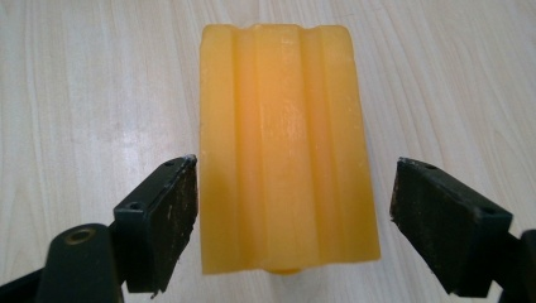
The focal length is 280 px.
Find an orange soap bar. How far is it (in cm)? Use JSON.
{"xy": [287, 215], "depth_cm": 10.9}
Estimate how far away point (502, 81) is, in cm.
22.8
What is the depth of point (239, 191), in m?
0.111
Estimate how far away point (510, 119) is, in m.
0.221
